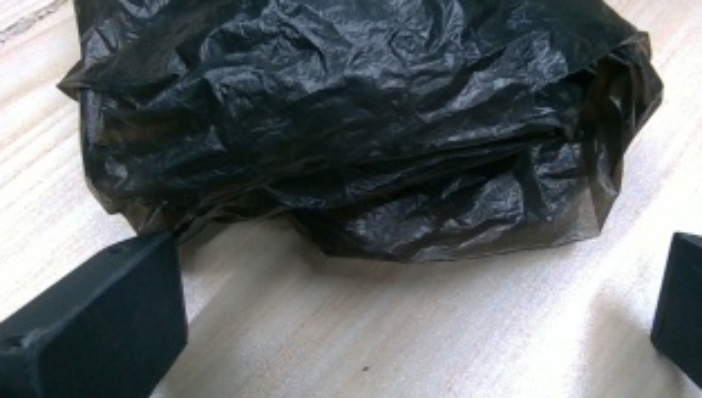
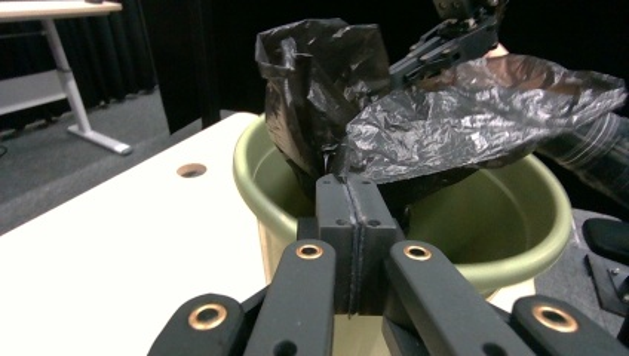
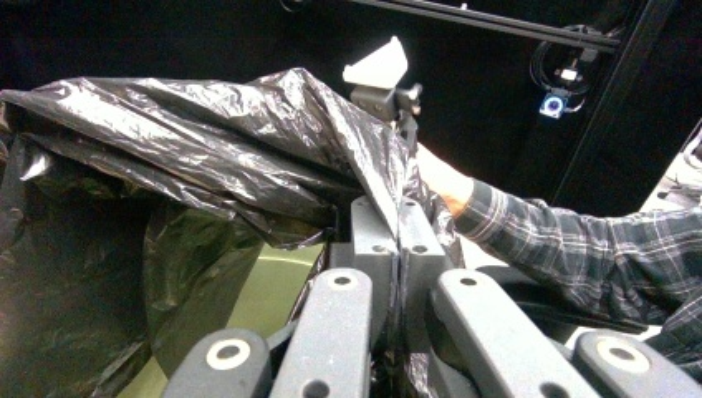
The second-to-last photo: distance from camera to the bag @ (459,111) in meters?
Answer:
0.16 meters
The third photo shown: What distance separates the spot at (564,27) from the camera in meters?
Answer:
1.11 meters
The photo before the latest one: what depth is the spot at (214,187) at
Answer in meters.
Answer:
0.50 meters
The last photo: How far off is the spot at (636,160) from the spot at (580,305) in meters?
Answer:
0.89 meters
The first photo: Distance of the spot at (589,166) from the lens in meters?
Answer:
0.08 meters
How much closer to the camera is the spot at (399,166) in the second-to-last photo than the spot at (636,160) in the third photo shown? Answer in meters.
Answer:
0.94 meters
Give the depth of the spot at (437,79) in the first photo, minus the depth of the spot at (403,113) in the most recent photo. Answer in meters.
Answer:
-0.28 meters
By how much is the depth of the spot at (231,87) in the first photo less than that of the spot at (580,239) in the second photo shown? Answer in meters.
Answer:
1.38 meters
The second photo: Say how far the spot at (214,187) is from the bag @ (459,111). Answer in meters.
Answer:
0.42 meters
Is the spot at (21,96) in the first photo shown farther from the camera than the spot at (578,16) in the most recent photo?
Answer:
no
